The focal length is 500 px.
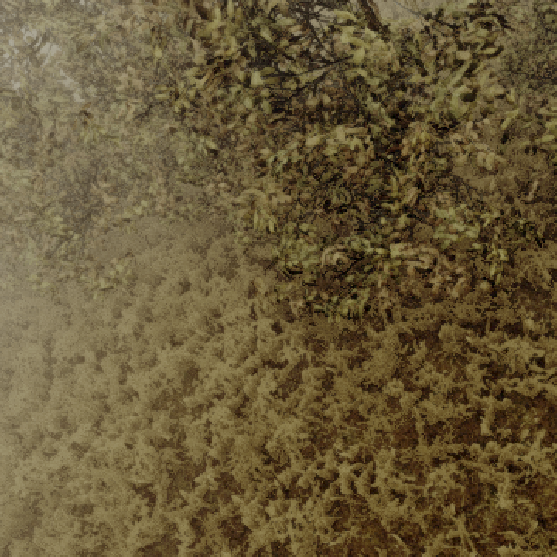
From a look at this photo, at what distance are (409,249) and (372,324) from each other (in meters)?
2.29

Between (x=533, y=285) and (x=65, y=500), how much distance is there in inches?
305

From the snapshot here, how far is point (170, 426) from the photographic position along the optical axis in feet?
26.9

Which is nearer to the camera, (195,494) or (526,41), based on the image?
(526,41)

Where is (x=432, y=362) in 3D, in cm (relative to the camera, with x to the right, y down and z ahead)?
(209, 114, 706)

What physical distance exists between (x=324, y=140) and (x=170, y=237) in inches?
272

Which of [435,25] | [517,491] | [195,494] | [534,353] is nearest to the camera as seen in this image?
[435,25]

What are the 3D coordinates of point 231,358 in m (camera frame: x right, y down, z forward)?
(-0.81, 1.30, 8.29)

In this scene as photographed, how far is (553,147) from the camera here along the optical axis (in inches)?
179

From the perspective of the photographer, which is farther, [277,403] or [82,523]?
[82,523]

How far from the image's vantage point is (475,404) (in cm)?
643

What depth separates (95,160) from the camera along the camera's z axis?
8675 millimetres

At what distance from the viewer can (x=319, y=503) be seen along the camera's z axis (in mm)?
6368

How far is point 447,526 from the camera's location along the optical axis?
5.76 metres

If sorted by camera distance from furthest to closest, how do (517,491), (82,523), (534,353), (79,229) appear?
(79,229), (82,523), (534,353), (517,491)

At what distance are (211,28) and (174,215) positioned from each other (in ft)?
19.3

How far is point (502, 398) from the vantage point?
21.3ft

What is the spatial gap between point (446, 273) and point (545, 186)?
10.2 feet

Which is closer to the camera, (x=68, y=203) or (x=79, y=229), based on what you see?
(x=68, y=203)

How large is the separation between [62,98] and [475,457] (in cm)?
779

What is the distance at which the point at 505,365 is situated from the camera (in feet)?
21.9

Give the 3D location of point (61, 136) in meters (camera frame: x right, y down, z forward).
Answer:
(-3.35, -2.19, 7.28)

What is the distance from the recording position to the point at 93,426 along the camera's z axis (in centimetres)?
887
